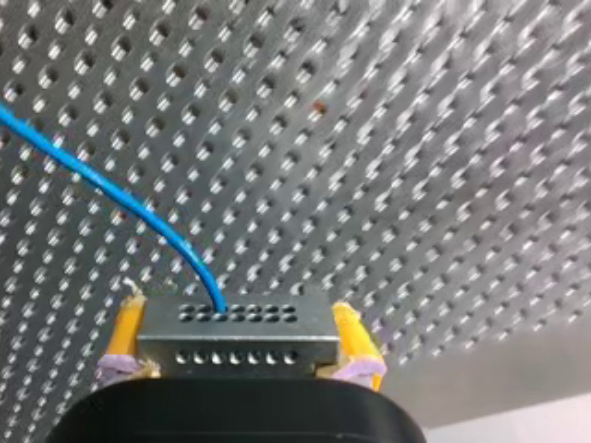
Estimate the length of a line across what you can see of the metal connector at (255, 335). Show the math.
True size: about 4.3 cm
Endpoints: (131, 337), (338, 334)
Size in pixels = sqrt((338 - 131)^2 + (337 - 334)^2) = 207 px
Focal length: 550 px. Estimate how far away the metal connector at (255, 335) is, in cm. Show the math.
Distance from the camera = focal length * true size / size in pixels = 550 * 4.3 / 207 = 11.4 cm
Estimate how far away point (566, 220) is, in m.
0.302
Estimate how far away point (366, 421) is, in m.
0.078
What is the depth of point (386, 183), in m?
0.295
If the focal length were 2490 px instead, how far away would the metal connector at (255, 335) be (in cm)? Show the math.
Distance from the camera = focal length * true size / size in pixels = 2490 * 4.3 / 207 = 51.7 cm
